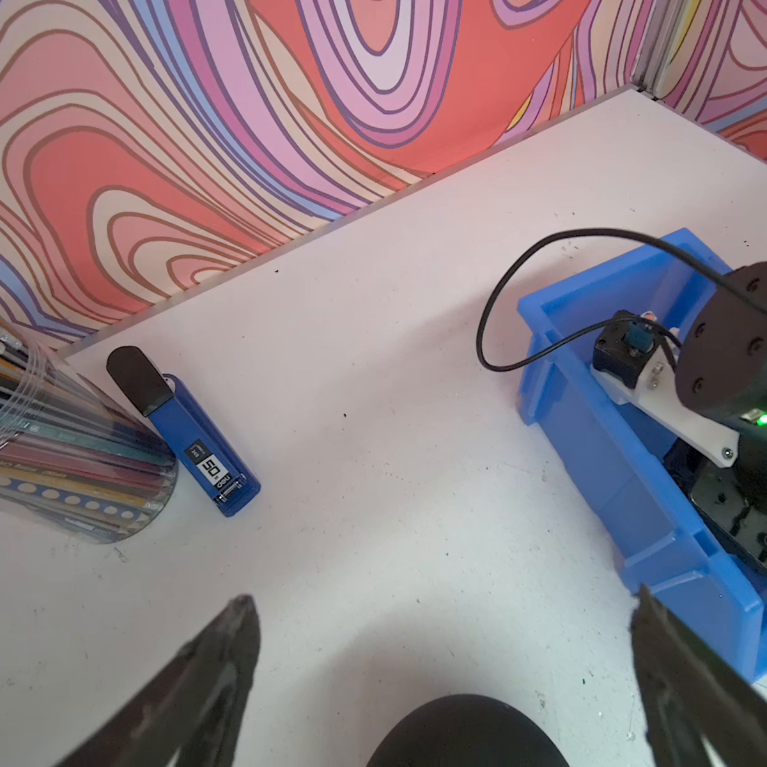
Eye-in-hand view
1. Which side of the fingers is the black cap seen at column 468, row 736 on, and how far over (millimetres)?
right: 13
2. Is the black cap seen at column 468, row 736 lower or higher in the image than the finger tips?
lower
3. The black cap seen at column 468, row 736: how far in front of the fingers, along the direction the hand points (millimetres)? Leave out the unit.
42
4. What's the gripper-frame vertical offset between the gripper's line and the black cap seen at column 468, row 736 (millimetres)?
down: 134
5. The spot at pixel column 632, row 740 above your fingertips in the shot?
no
